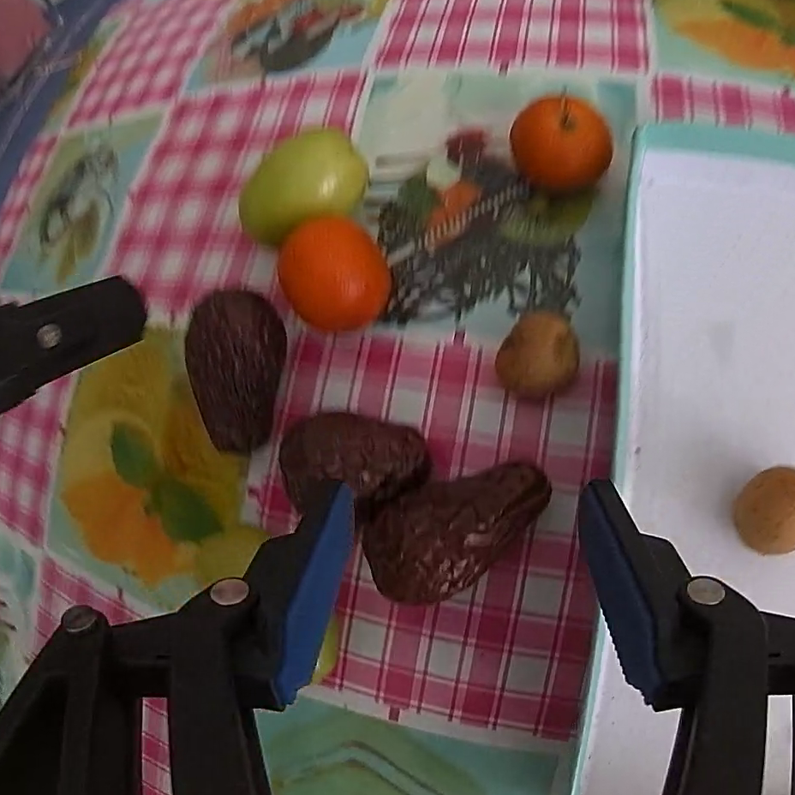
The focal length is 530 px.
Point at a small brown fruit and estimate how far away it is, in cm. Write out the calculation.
Location: (537, 353)
Edge pixels: (537, 310), (537, 400)
Span in the image = 400 - 310 = 90 px
True span ≈ 2.6 cm
Distance from the camera = focal length · true span / span in the image = 530 · 2.6 / 90 = 15.3 cm
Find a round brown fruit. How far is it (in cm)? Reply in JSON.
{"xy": [776, 509], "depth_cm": 12.1}
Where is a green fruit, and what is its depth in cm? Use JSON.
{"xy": [303, 186], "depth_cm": 16.7}
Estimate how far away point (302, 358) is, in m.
0.186
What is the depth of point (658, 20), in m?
0.197
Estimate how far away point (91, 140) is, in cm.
25.5
